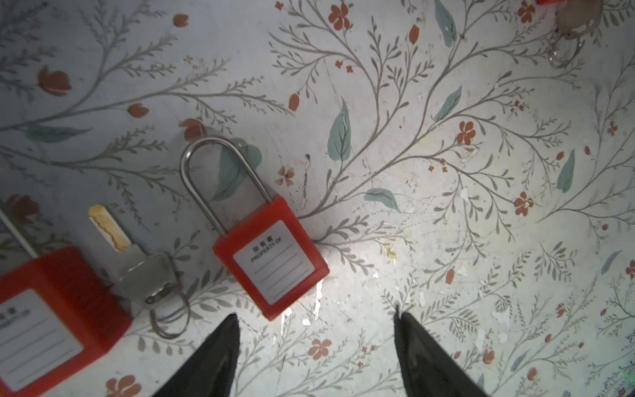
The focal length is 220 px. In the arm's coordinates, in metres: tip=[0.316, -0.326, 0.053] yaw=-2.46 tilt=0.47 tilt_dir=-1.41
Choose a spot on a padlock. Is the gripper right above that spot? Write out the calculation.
Padlock: pixel (272, 261)
Going straight down, the gripper lands at: (299, 286)
Gap right in the picture ≈ -0.017 m
Gap up in the picture ≈ 0.022 m
Picture right, in the arm's axes = (cos(yaw), sin(yaw)) = (cos(-2.46), sin(-2.46)) = (-0.777, -0.630)
Picture up, in the arm's axes = (-sin(yaw), cos(yaw)) = (0.630, -0.777)
Move = gap right × picture right + gap up × picture up = -0.017 × (-0.777, -0.630) + 0.022 × (0.630, -0.777) = (0.027, -0.006) m
Target = tip + move = (0.316, -0.326) + (0.027, -0.006) = (0.343, -0.332) m
Length of the move = √(0.027² + (-0.006)²) = 0.028 m
Lined up (within 0.02 m)? 0.028 ≥ 0.02, so no
